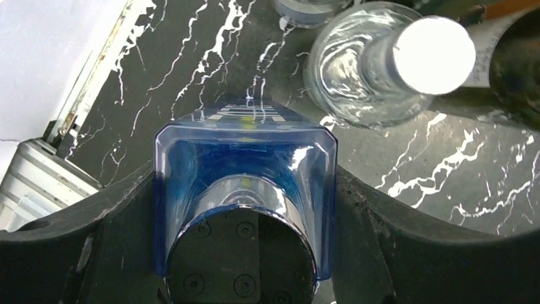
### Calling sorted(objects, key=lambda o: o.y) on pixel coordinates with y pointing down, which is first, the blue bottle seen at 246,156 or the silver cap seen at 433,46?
The silver cap.

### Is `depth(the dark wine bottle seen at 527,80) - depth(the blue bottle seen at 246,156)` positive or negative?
Positive.

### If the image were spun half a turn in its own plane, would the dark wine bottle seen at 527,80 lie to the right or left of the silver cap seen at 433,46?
Left.

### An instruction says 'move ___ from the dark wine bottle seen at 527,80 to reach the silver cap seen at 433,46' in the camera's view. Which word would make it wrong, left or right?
Right.

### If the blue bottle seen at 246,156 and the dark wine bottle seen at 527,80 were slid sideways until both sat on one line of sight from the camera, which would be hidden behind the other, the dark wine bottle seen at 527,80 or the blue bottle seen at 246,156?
The dark wine bottle.

